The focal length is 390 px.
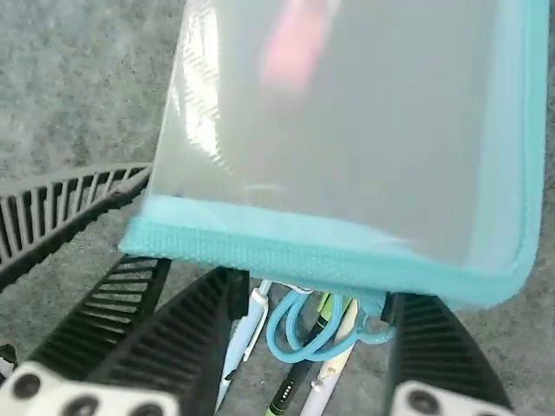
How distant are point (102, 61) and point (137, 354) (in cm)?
17.8

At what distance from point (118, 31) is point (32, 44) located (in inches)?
1.82

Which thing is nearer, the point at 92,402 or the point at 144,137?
the point at 92,402

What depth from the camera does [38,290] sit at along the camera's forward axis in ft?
0.788

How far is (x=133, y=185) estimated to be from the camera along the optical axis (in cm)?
16.6

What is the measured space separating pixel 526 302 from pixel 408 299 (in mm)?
176

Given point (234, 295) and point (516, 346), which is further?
point (516, 346)

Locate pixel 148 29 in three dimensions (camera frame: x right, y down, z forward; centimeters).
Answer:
(-6.6, -9.3, 21.0)

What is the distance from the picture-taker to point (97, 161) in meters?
0.222

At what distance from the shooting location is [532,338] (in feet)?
0.810

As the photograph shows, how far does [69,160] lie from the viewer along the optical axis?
0.727 feet

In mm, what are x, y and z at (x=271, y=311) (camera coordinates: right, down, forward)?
(-1, 66, 242)

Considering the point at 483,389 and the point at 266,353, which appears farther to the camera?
the point at 266,353

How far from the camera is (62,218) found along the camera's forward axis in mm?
147

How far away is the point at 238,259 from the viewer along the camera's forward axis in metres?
0.117

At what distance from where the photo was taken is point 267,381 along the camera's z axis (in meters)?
0.256

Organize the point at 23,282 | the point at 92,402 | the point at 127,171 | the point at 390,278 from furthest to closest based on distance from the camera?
the point at 23,282
the point at 127,171
the point at 390,278
the point at 92,402

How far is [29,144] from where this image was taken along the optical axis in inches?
8.67

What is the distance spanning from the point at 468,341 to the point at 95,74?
0.212 m

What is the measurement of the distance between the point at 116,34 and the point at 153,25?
0.77 inches

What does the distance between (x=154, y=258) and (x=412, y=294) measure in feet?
0.284

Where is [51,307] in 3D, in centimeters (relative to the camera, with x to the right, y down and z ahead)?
(-13.6, 6.3, 24.3)

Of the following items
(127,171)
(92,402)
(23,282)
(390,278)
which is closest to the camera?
(92,402)
